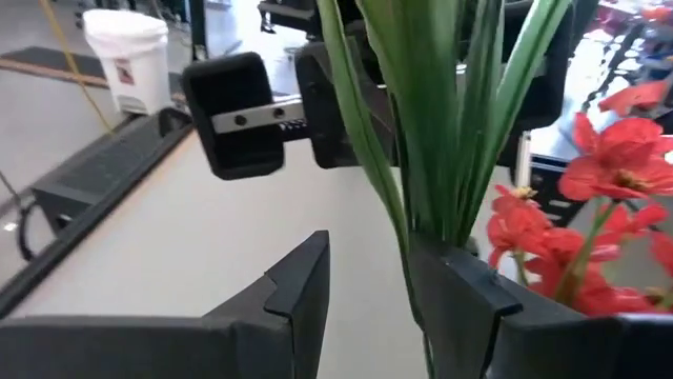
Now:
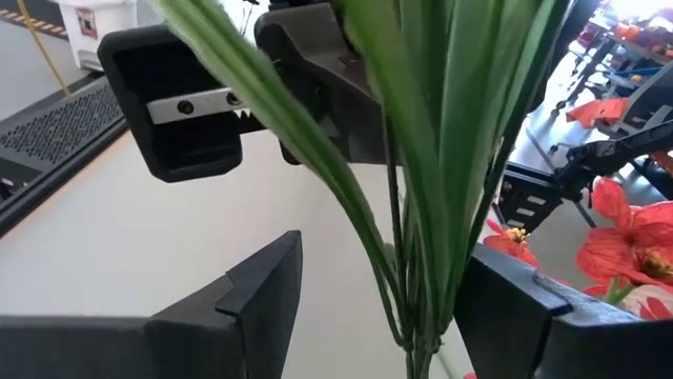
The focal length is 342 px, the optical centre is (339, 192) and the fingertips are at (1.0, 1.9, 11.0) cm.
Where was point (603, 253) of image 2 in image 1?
[582, 177]
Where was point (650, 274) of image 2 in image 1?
[623, 188]
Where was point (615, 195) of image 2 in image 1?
[587, 127]
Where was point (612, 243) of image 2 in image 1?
[589, 168]
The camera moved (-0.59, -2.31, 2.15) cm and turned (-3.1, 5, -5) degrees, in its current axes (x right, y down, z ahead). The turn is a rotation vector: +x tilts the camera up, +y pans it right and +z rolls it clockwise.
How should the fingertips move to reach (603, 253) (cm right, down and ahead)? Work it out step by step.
Match in image 1: (582, 177)
Lens distortion: small
Without the rotation = (582, 177) rotated by (3.1, -5, 5) degrees = (541, 179)
Parallax in y = 179 - 253 = -74 px
Pixels from centre = 179 - 192 = -13 px
Depth = (focal length · move down - pixels from centre · move ahead) / parallax = (342 · (-2.31) - (-13) · 2.15) / (-74) = (-790.02 - (-27.95)) / (-74) = -762.07 / (-74) = 10.3 cm
Right of the camera ≈ 8.1 cm
Down from the camera ≈ 1.8 cm
From the fingertips = (right, down, depth) - fingertips = (8.1, 1.8, 10.3) - (1.0, 1.9, 11.0) = (7.1, -0.1, -0.7) cm
Is that point where the fingertips would close? no
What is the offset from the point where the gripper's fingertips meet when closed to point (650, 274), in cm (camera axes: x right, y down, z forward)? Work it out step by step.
Match in image 1: (623, 188)
Lens distortion: small
Without the rotation = (623, 188) rotated by (3.1, -5, 5) degrees = (576, 192)
Parallax in y = 192 - 274 = -82 px
Pixels from centre = 192 - 192 = 0 px
Depth = (focal length · move down - pixels from centre · move ahead) / parallax = (342 · (-2.31) - 0 · 2.15) / (-82) = (-790.02 - 0) / (-82) = -790.02 / (-82) = 9.6 cm
Right of the camera = (x - centre x) · depth / focal length = (650 - 339) · 9.6 / 342 = 8.7 cm
Down from the camera = (y - centre y) · depth / focal length = (274 - 192) · 9.6 / 342 = 2.3 cm
From the fingertips = (right, down, depth) - fingertips = (8.7, 2.3, 9.6) - (1.0, 1.9, 11.0) = (7.7, 0.4, -1.4) cm
Is that point where the fingertips would close? no
